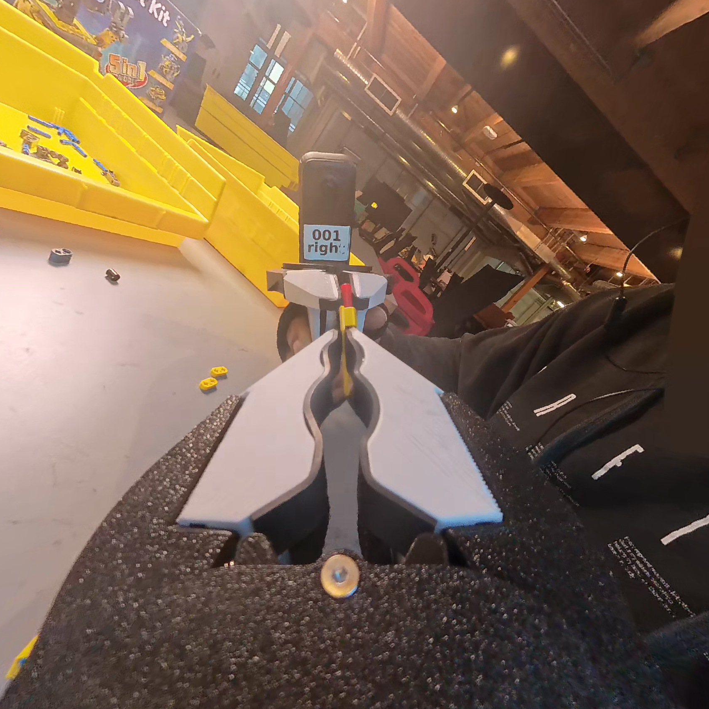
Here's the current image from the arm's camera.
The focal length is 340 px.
- For this image, determine the depth of the worktop located at (57,353).
- 203 mm
- Camera-to-surface at (519,34) range?
- 3081 mm
- How much extra distance from the camera does the surface at (475,27) have compared with the surface at (554,387)?
- 2828 mm
